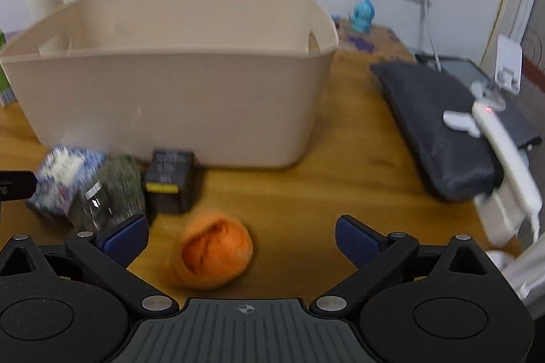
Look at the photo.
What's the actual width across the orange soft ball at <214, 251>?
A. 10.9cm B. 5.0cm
B.
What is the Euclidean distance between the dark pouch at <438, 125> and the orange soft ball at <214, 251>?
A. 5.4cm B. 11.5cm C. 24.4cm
C.
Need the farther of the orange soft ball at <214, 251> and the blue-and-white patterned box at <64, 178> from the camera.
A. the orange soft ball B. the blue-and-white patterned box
B.
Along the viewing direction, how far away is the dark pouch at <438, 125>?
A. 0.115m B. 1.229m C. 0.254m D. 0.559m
C.
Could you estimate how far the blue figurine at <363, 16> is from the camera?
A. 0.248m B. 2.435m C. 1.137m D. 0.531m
D.
